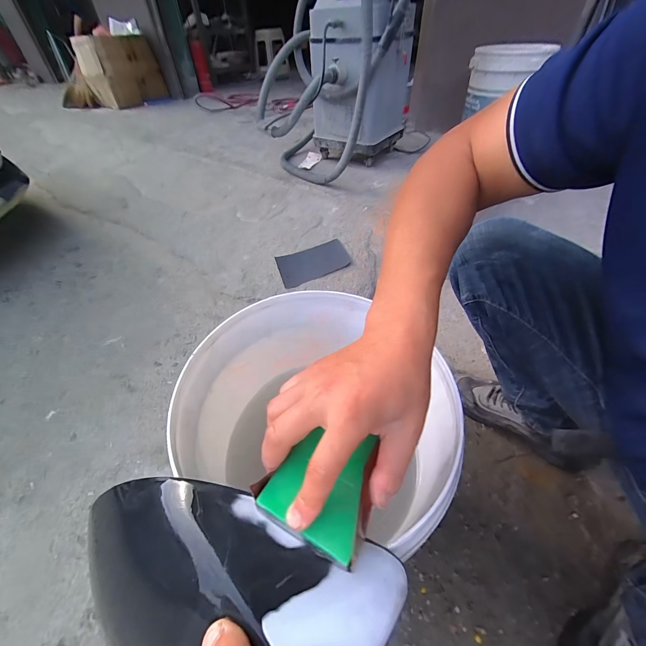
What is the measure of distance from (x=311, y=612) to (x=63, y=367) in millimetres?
876

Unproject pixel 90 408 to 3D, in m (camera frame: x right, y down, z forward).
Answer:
(-0.535, 0.196, 0.677)

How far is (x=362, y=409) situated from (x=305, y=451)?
2.67 inches

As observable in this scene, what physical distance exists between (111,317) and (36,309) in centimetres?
24.7

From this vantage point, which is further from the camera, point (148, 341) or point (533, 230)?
point (148, 341)

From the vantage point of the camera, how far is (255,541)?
203mm

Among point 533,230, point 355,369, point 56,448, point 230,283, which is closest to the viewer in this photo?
point 355,369

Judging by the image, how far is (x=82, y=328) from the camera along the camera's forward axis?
0.839 meters

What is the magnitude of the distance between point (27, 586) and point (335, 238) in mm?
1042

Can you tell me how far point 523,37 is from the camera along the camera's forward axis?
4.445 feet

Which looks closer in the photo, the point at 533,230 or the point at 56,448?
the point at 533,230

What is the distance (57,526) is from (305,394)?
2.016 ft

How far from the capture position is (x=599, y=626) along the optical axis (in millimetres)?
376

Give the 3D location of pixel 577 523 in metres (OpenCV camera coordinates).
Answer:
(0.424, 0.333, 0.489)

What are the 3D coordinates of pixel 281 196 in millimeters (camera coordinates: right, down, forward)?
(-178, -536, 1248)

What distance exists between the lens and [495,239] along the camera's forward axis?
0.386 m

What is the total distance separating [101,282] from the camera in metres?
1.011

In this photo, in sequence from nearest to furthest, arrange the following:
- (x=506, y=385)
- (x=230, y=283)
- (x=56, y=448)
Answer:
(x=506, y=385), (x=56, y=448), (x=230, y=283)

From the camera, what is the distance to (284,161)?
140.8 centimetres

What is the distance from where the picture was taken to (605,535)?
0.473 meters

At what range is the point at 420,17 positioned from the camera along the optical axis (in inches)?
35.30

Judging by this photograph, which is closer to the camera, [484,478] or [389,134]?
[484,478]

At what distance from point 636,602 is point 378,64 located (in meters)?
1.292
